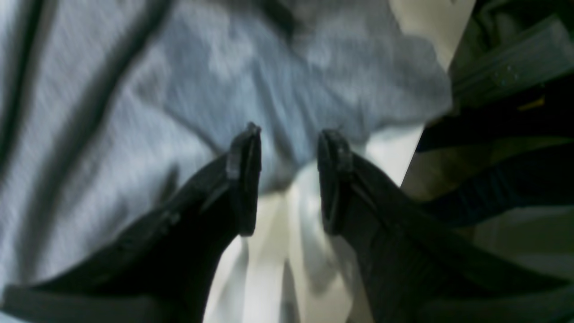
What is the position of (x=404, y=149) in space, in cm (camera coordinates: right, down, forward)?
(10.7, -1.4, 23.0)

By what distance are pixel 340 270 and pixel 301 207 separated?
53 mm

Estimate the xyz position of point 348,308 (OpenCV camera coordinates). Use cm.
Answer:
(3.9, 10.0, 16.8)

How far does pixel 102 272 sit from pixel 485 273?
77 millimetres

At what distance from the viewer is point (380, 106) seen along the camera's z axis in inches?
8.91

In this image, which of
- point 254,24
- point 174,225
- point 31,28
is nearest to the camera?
point 174,225

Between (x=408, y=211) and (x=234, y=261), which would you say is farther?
(x=234, y=261)

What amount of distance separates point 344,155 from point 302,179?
9.6 centimetres

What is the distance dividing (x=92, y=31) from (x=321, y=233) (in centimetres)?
19.7

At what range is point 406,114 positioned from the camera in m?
0.239

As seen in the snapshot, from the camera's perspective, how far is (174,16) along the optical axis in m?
0.173

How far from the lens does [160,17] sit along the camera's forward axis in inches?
6.64

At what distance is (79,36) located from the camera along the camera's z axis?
0.144 metres

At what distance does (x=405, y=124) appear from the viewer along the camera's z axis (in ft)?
0.783

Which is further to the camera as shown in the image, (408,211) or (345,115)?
(345,115)

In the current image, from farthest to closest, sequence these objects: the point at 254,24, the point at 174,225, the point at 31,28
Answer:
the point at 254,24 → the point at 31,28 → the point at 174,225

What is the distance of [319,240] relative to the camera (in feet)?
0.565

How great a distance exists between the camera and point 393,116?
0.756 feet

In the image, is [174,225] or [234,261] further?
[234,261]

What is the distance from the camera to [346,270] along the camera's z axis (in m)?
0.175

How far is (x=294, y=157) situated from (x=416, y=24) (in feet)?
0.826

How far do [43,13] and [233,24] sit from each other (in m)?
0.114

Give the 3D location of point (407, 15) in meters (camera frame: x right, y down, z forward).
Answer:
(0.141, -0.182, 0.294)
